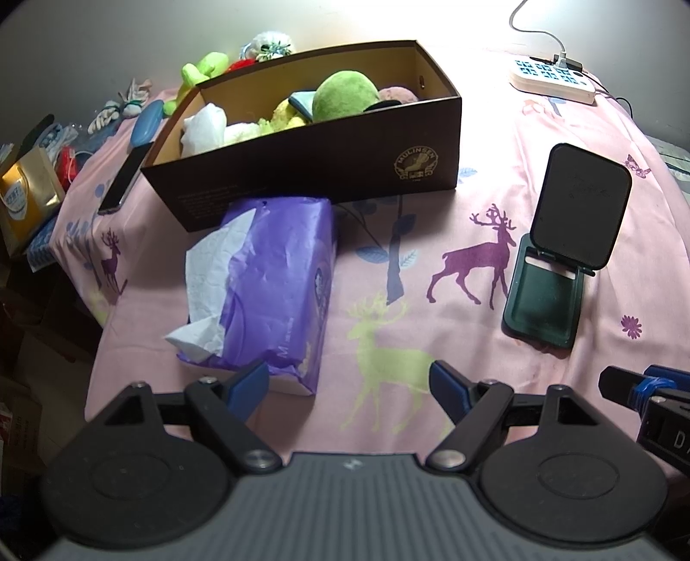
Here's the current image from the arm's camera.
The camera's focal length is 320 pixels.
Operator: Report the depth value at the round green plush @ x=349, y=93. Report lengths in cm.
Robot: Approx. 28.0 centimeters.
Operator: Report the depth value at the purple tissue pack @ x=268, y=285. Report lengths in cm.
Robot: Approx. 21.5 centimeters.
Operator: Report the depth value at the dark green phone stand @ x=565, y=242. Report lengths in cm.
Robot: Approx. 20.2 centimeters.
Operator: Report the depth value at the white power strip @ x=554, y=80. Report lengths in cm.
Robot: Approx. 39.2 centimeters.
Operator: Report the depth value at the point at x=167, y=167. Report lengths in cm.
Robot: Approx. 25.5 centimeters.
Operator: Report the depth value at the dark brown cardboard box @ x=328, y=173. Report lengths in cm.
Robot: Approx. 28.9 centimeters.
